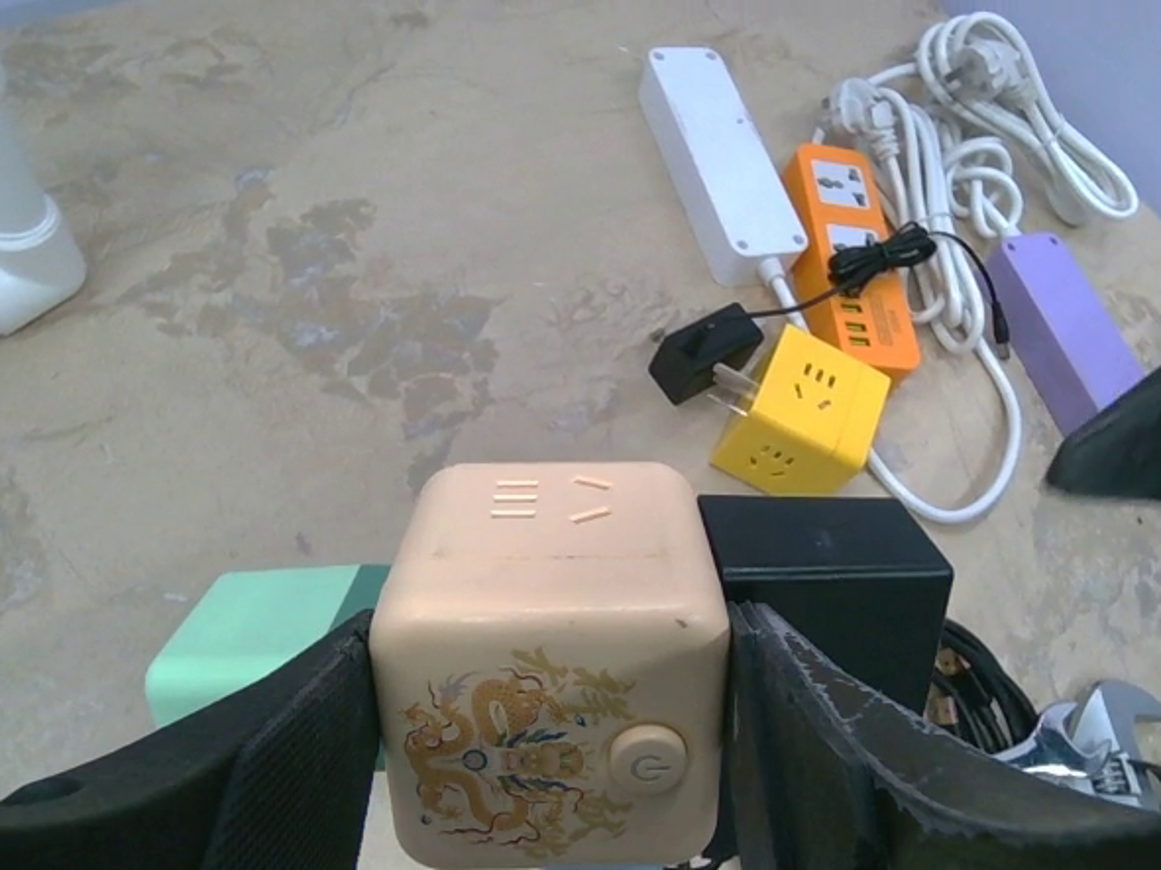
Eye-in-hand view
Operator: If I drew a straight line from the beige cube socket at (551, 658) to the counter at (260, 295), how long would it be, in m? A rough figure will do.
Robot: I get 0.35 metres.
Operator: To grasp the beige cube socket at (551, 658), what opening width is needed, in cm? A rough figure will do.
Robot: The beige cube socket at (551, 658): about 5 centimetres.
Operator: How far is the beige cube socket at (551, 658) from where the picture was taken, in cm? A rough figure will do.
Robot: It's 13 centimetres away.
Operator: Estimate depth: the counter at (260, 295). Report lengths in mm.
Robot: About 409 millimetres from the camera.
